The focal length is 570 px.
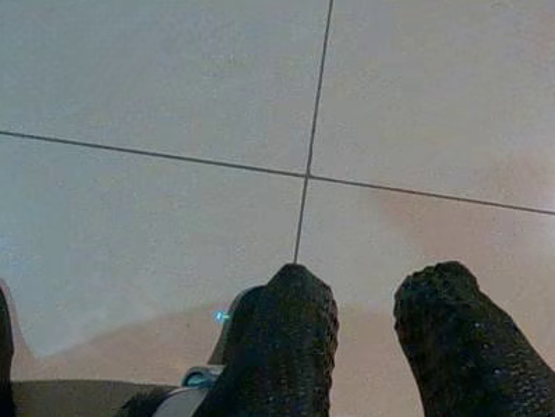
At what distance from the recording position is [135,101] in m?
0.648

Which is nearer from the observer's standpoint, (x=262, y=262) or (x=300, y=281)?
(x=300, y=281)

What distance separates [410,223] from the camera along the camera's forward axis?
0.621m

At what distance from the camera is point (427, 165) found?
62.8cm

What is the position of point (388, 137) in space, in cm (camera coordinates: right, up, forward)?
(12.5, 8.0, 63.3)

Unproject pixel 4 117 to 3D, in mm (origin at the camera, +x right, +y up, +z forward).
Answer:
(-294, 97, 648)

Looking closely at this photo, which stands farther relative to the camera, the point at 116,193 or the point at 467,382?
the point at 116,193

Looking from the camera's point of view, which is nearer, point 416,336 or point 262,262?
point 416,336

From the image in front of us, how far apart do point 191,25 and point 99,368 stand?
0.390 m

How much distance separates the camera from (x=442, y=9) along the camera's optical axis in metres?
0.645

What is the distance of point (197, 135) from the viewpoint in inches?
25.27

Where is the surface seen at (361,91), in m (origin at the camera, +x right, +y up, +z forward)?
(0.096, 0.132, 0.639)

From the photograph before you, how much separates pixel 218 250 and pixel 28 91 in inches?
10.61

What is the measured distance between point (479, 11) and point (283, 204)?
0.317 metres

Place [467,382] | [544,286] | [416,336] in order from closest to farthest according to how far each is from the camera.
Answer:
[467,382], [416,336], [544,286]

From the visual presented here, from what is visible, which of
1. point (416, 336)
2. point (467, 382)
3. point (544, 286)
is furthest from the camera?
point (544, 286)

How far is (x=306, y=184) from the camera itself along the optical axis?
2.069 feet

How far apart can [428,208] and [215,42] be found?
11.94 inches

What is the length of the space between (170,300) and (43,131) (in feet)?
0.754

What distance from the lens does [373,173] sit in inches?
24.76

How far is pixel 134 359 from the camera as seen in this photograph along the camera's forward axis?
24.12 inches

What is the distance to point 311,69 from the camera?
2.117 ft

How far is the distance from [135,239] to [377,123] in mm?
296
